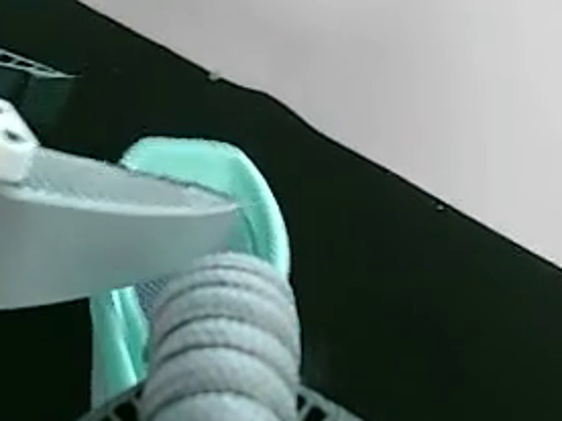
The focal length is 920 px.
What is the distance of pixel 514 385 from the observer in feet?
1.703

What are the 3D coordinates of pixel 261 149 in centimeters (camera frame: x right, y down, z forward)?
(-1.3, -4.2, 63.3)

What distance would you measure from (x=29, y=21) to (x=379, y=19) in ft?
0.905

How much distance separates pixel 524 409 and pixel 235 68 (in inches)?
10.73

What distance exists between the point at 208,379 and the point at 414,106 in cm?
44.4

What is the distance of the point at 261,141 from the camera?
64.0cm

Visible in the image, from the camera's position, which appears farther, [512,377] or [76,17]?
[76,17]

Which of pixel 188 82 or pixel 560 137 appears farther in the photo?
pixel 188 82

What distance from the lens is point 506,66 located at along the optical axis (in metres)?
0.490

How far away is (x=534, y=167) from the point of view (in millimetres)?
519

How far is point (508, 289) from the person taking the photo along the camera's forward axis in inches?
22.43

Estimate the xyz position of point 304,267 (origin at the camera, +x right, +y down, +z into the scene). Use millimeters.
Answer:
(14, 35, 564)

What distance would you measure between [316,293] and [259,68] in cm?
14.7

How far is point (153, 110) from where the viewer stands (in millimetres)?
631

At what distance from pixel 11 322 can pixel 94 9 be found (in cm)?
23.3

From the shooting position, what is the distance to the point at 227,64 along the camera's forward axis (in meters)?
0.595

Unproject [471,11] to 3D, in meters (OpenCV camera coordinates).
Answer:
(0.098, -0.103, 0.481)

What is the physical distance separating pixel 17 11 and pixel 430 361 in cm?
38.5

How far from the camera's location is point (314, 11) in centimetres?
53.4

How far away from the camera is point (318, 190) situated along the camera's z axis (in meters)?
0.613

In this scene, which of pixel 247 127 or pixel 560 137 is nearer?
pixel 560 137
